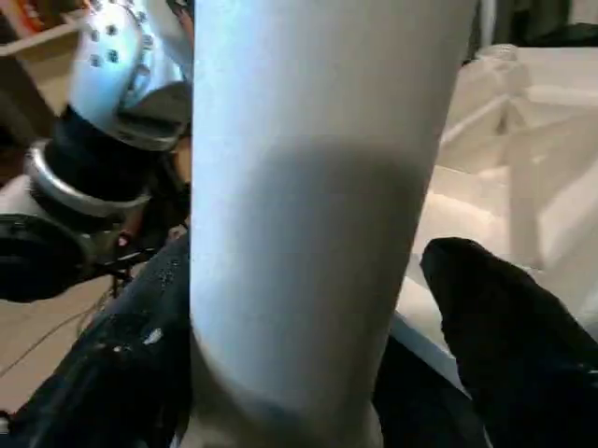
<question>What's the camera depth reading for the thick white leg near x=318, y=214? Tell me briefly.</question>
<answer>2.2 inches, roughly.</answer>
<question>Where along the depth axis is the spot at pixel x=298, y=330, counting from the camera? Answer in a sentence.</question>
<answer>I'd estimate 2.5 inches.</answer>
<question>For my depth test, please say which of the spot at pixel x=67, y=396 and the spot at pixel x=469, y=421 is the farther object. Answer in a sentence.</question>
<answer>It's the spot at pixel x=469, y=421.</answer>
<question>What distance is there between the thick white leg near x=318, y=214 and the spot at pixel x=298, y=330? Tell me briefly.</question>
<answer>Estimated: 0.8 inches.</answer>
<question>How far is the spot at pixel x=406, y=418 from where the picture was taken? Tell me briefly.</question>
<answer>Somewhere near 7.4 inches.</answer>
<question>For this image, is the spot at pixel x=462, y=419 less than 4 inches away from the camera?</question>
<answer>No.</answer>
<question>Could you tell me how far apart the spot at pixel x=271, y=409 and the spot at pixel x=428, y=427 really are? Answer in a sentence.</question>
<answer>The distance is about 5.9 inches.</answer>
